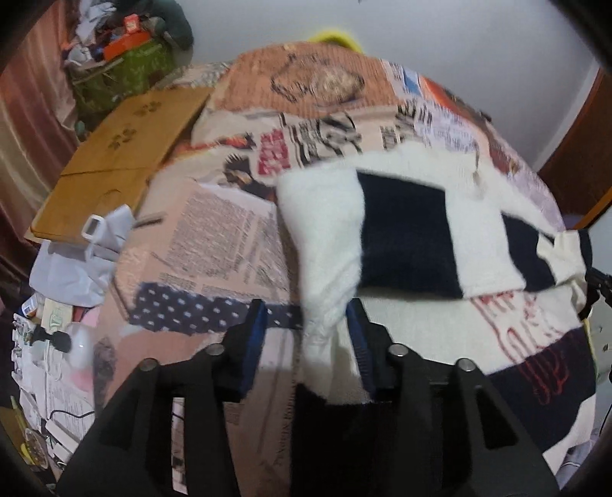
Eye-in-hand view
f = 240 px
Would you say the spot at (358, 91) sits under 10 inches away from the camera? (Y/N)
N
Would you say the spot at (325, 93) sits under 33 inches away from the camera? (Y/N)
Y
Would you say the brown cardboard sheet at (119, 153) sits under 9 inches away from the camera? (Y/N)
N
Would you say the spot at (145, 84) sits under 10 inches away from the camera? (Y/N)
N
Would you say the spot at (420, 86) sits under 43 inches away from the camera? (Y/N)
Y
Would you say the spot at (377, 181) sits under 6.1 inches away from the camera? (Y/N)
N
